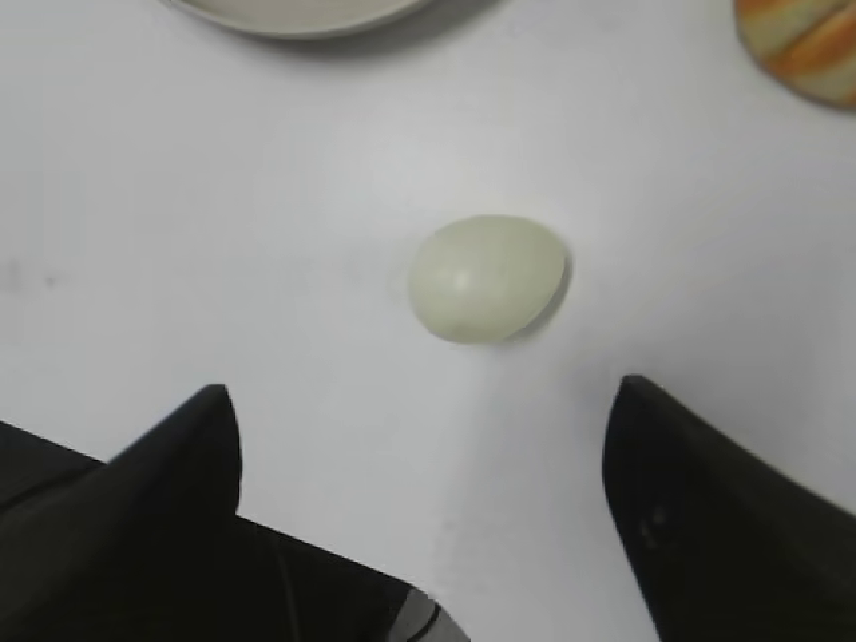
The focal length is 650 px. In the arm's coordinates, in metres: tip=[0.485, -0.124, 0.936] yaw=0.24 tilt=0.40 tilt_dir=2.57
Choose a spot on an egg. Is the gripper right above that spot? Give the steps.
Egg: at (484, 278)
Going straight down, the gripper lands at: (510, 325)
Gap right in the picture ≈ -0.010 m
Gap up in the picture ≈ 0.016 m
Picture right, in the arm's axes = (cos(yaw), sin(yaw)) = (cos(0.24), sin(0.24)) = (0.971, 0.238)
Picture up, in the arm's axes = (-sin(yaw), cos(yaw)) = (-0.238, 0.971)
Move = gap right × picture right + gap up × picture up = -0.010 × (0.971, 0.238) + 0.016 × (-0.238, 0.971) = (-0.014, 0.013) m
Target = tip + move = (0.485, -0.124) + (-0.014, 0.013) = (0.471, -0.111) m
Length of the move = √((-0.014)² + 0.013²) = 0.019 m
Lined up (within 0.02 m)? 0.019 < 0.02, so yes
